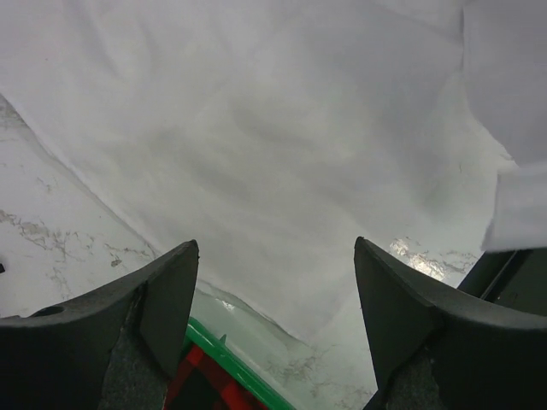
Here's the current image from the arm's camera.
the shirt at pixel (282, 128) forward distance from tips along the tool axis ... 20.0 centimetres.
the shirt at pixel (282, 128) lateral displacement from the jaws ... Right 0.6 centimetres.
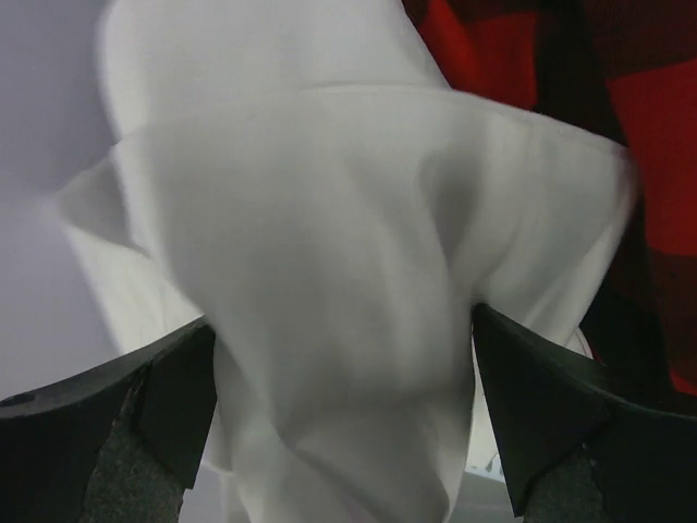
the white shirt at pixel (328, 217) forward distance from tips along the tool axis ... 0.8 centimetres.
the white shirt at pixel (328, 217) lateral displacement from the jaws ... Left 0.6 centimetres.
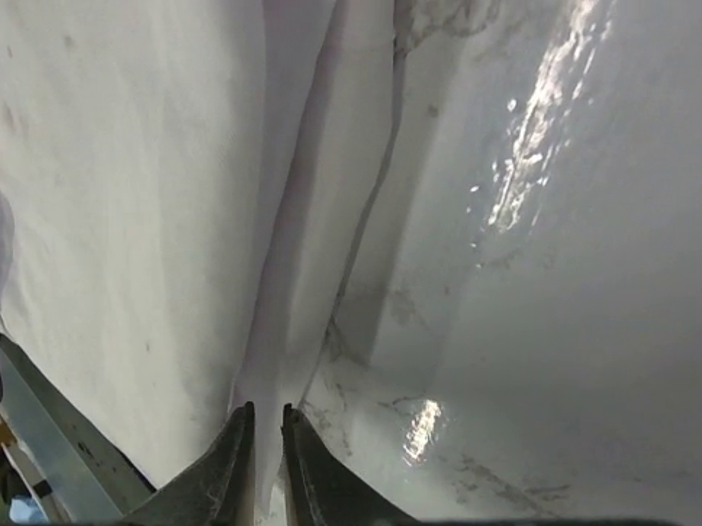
the white shirt at pixel (105, 184) forward distance from tips along the tool axis ... 3.5 centimetres.
the white shirt at pixel (105, 184) lateral displacement from the jaws ... Left 3.8 centimetres.
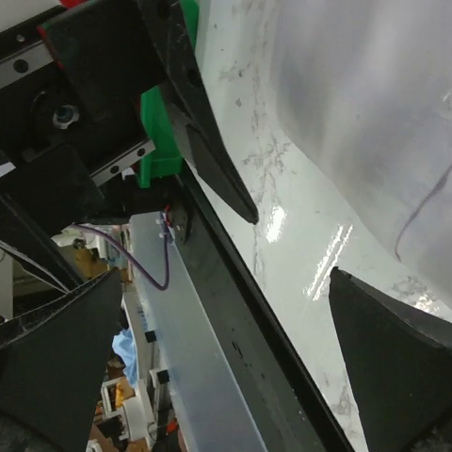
the shirt at pixel (420, 122) forward distance from tips along the tool axis ... 7.0 centimetres.
the shirt at pixel (420, 122) lateral displacement from the jaws ... Right 9.4 centimetres.
